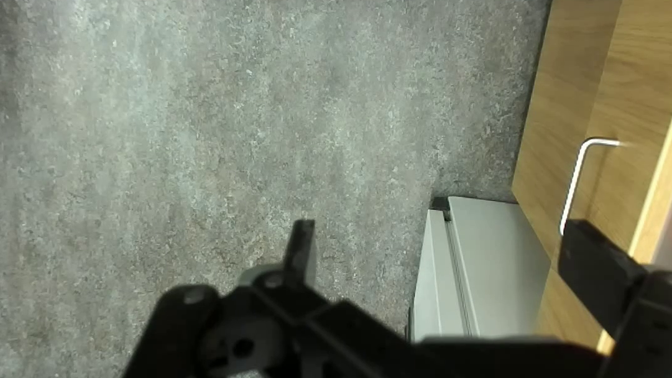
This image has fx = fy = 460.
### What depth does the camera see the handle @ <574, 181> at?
0.48 m

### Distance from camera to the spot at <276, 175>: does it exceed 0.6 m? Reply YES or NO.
YES

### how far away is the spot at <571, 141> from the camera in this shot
0.75 m

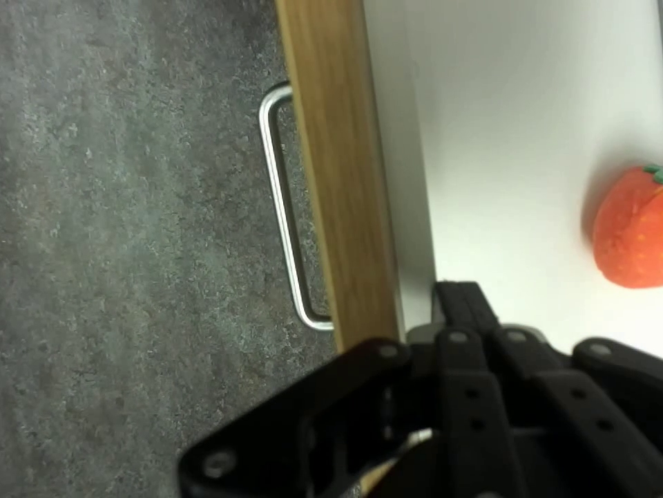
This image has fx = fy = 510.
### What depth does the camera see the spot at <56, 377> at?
1.24 m

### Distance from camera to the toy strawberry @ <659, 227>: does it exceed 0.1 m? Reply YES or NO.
YES

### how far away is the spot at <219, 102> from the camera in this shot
0.98 m

